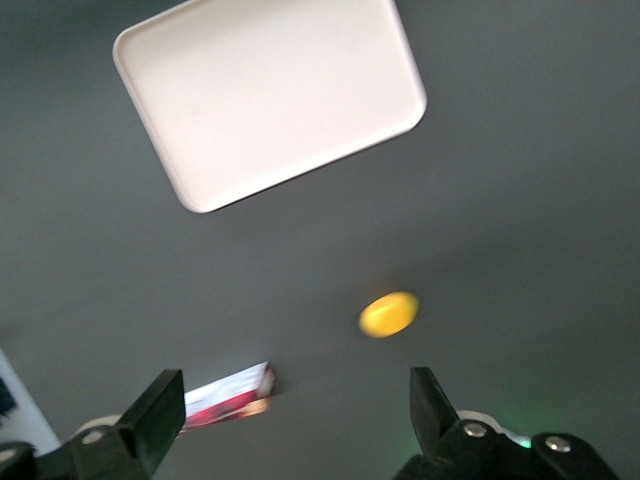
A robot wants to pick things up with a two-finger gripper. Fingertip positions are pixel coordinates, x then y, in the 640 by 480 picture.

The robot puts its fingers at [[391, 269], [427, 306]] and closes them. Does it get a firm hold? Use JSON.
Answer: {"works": false, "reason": "slips"}

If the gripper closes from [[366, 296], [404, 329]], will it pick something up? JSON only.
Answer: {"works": true}

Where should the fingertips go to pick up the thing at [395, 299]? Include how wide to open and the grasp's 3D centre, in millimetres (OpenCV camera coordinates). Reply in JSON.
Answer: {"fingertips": [[370, 290], [395, 336]], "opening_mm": 90, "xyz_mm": [96, 109, 617]}

